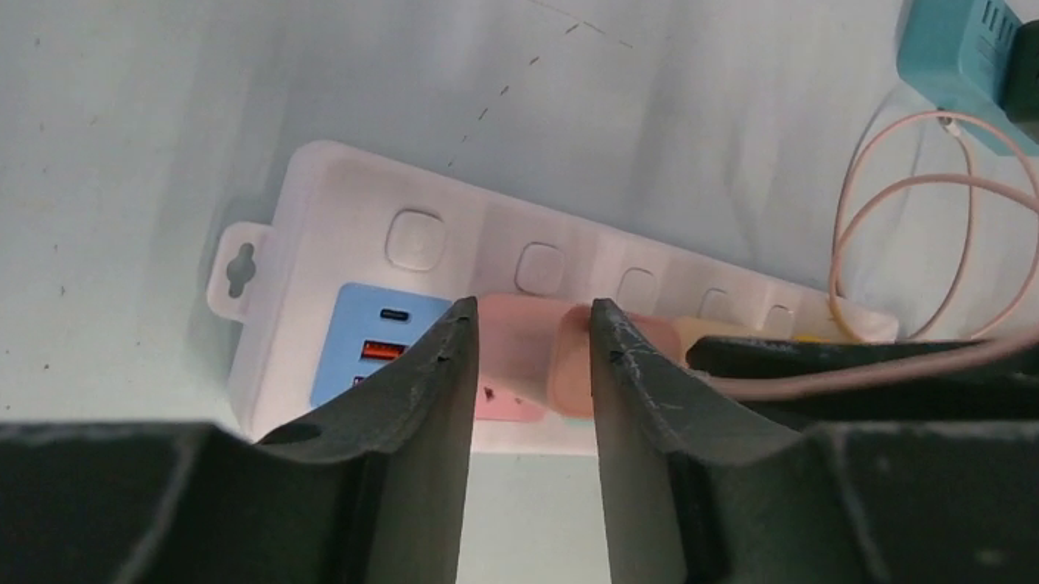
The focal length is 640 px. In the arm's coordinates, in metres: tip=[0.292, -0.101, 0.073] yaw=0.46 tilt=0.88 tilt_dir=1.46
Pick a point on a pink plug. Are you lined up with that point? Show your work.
Pink plug: pixel (565, 360)
Going straight down, the gripper lands at: (462, 283)
Error right in the image ≈ 0.008 m
Error up in the image ≈ -0.012 m
Image right, in the arm's axes = (cos(yaw), sin(yaw)) = (cos(0.46), sin(0.46)) = (0.896, 0.444)
Image up, in the arm's axes = (-sin(yaw), cos(yaw)) = (-0.444, 0.896)
Move = error right × image right + error up × image up = 0.008 × (0.896, 0.444) + (-0.012) × (-0.444, 0.896) = (0.012, -0.007) m
New position = tip + move = (0.292, -0.101) + (0.012, -0.007) = (0.304, -0.108) m
Length of the move = √(0.012² + (-0.007)²) = 0.014 m
Lined up (within 0.02 m)? 0.014 < 0.02, so yes
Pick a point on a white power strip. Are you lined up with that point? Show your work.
White power strip: pixel (352, 198)
Going straight down, the gripper lands at: (462, 283)
Error right in the image ≈ -0.030 m
Error up in the image ≈ 0.027 m
Image right, in the arm's axes = (cos(yaw), sin(yaw)) = (cos(0.46), sin(0.46)) = (0.896, 0.444)
Image up, in the arm's axes = (-sin(yaw), cos(yaw)) = (-0.444, 0.896)
Move = error right × image right + error up × image up = -0.030 × (0.896, 0.444) + 0.027 × (-0.444, 0.896) = (-0.039, 0.011) m
New position = tip + move = (0.292, -0.101) + (-0.039, 0.011) = (0.253, -0.090) m
Length of the move = √((-0.039)² + 0.011²) = 0.041 m
Lined up (within 0.02 m)? 0.041 ≥ 0.02, so no
